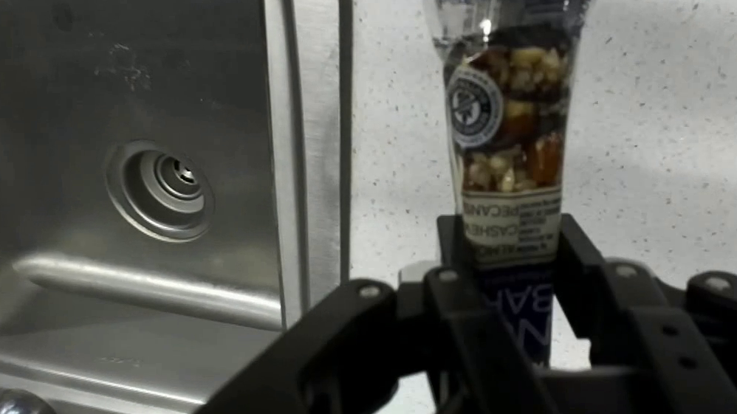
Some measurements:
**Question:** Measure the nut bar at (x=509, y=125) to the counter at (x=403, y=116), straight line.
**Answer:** 7.1in.

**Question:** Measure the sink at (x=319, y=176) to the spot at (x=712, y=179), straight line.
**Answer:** 8.9in.

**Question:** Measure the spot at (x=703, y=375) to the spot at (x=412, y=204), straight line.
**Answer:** 10.1in.

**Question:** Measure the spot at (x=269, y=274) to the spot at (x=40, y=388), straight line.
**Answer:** 9.3in.

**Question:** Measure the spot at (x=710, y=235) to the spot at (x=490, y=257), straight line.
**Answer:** 8.8in.

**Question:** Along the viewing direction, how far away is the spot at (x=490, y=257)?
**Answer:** 5.8in.

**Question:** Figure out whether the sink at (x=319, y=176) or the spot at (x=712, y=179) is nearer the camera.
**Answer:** The spot at (x=712, y=179).

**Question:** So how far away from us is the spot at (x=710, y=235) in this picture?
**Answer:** 11.8in.

